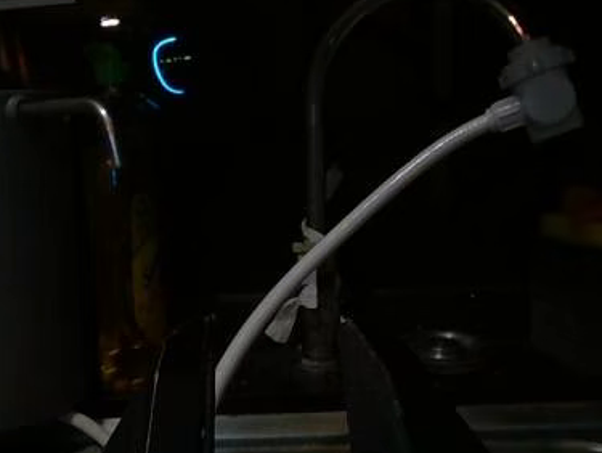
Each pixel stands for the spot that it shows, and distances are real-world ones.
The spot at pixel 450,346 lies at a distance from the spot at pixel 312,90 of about 0.23m.
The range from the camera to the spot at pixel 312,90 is 0.48m.
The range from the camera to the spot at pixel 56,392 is 0.44m.
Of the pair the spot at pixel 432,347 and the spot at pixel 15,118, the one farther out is the spot at pixel 432,347.
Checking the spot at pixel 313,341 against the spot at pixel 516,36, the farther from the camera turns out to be the spot at pixel 313,341.
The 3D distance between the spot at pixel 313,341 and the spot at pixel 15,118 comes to 0.27m.
